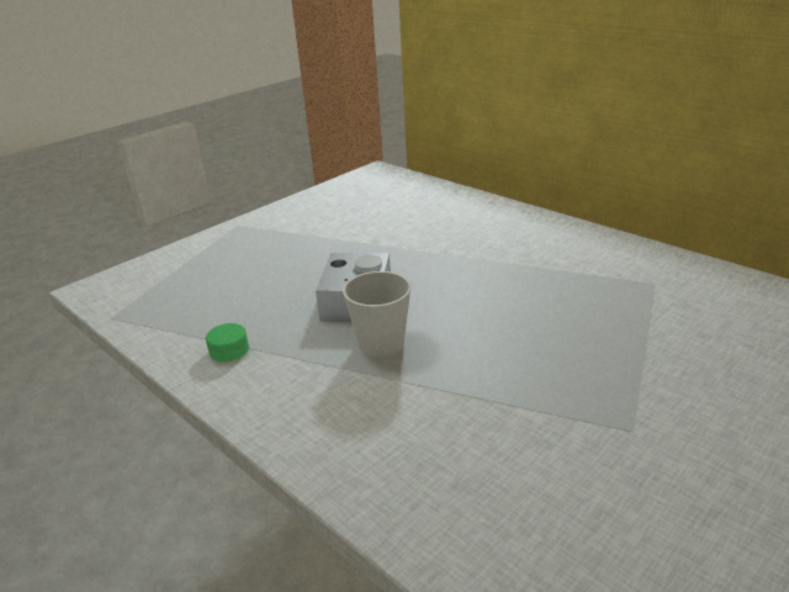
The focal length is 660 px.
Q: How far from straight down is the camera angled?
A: 59 deg.
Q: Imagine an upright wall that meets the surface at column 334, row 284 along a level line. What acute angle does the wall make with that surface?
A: 89 deg.
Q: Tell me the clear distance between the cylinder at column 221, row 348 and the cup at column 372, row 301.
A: 13 centimetres.
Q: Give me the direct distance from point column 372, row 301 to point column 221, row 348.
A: 19 centimetres.
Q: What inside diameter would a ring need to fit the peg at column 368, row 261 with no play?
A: 4 centimetres.
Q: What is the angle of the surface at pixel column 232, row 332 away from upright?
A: 90 deg.
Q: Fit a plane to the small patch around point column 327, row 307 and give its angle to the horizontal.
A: 90 deg.
